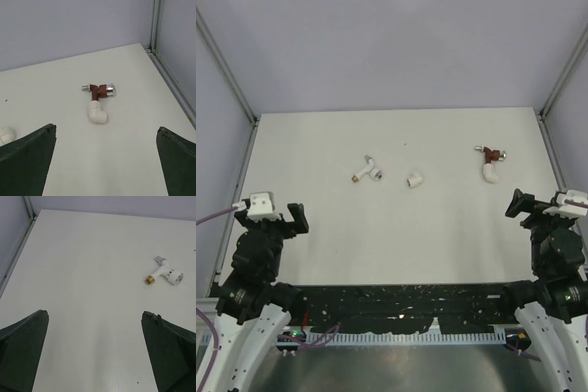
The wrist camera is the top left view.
**Question:** What forward advance puts the fingertips level with the dark red faucet near (99, 90)?
(A) 164 millimeters (B) 507 millimeters (C) 288 millimeters (D) 892 millimeters
**Answer:** C

**Question:** How far does the white elbow fitting near (97, 113) sit from the gripper fingertips?
(A) 308 millimeters (B) 568 millimeters (C) 1937 millimeters (D) 1049 millimeters
**Answer:** A

**Question:** For alignment with the dark red faucet near (99, 90), would you move the gripper left or right?
(A) right (B) left
**Answer:** B

